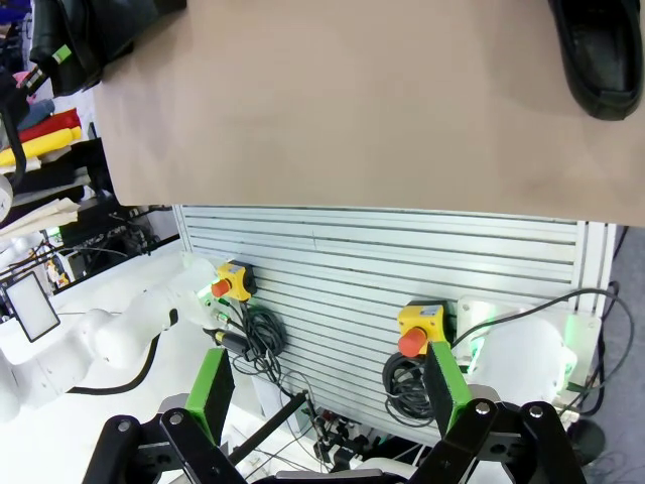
How far from the camera would you say the point at 585,52 is? Tell me briefly.
=> Close to 23.4 centimeters.
Find the distance between the point at 336,330 and the camera. Tell me briefly.
=> Maybe 79.2 centimeters.
How far is it from the point at 529,40 over to the point at 463,251? Tell me briefly.
=> Approximately 34.1 centimeters.
Out of the point at 137,332 and the point at 51,197, which is closer in? Tell me briefly.
=> The point at 137,332 is closest.
How far from the camera would you say the point at 529,40 is? Tell me briefly.
=> Somewhere near 26.9 centimeters.
In this picture, how far from the camera is the point at 463,251? Tell me briefly.
=> The depth is 54.3 centimeters.
Please tell me the depth of the point at 314,444 as seen from the camera. Tell me briefly.
=> I'd say 87.9 centimeters.
Please compute the straight-line distance between the point at 137,332 and the point at 585,52. Tell me briefly.
=> Approximately 93.2 centimeters.
